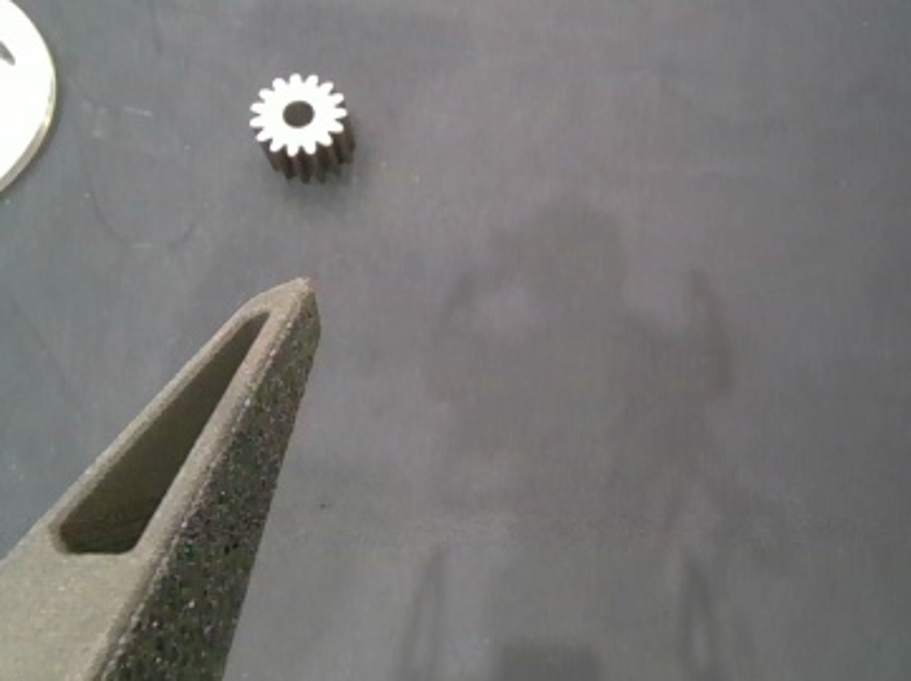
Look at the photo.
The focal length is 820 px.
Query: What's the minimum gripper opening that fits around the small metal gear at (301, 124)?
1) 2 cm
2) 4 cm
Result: 2
